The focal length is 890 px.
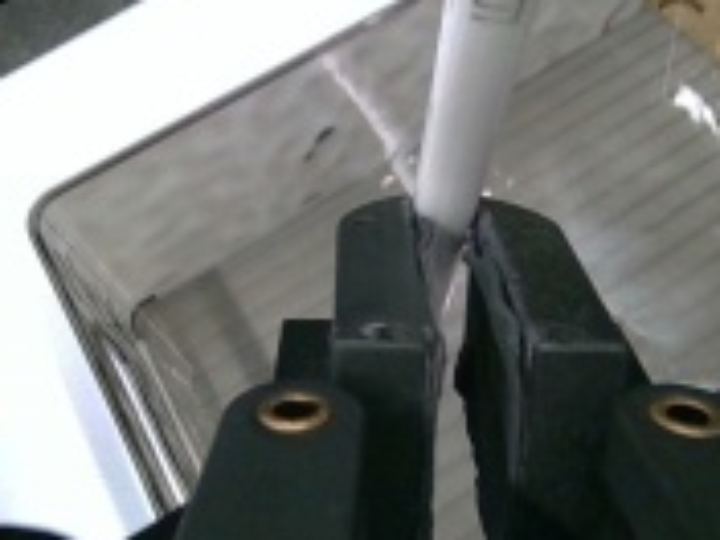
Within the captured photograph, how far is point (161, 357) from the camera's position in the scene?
0.32 m

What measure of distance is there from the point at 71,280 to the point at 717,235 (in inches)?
8.34

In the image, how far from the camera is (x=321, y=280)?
1.055 ft

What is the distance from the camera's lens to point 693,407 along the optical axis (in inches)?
2.72

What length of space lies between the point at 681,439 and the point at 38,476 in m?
0.28

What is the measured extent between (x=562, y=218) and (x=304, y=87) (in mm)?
104

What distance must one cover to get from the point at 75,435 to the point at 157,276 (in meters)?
0.06

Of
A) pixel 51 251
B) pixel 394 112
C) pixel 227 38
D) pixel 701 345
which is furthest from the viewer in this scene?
pixel 227 38

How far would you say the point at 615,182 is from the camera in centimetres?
32.0

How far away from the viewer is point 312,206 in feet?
1.10

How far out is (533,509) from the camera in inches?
2.95

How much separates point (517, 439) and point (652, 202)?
259mm

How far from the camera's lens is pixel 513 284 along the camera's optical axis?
82mm

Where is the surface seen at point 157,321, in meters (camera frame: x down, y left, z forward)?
(0.018, 0.073, 0.324)

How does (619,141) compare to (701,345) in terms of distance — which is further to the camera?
(619,141)

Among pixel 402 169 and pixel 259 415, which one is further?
pixel 402 169

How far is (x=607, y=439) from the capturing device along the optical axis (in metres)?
0.07

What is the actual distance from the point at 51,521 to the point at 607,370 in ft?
0.88

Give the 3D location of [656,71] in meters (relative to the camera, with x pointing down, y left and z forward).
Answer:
(-0.076, -0.114, 0.338)

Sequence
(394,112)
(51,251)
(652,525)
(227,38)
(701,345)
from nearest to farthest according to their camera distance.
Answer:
1. (652,525)
2. (51,251)
3. (701,345)
4. (394,112)
5. (227,38)

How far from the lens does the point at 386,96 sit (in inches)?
12.17

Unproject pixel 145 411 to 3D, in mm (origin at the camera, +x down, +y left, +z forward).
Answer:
(40, 62, 259)

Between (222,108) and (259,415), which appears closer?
(259,415)
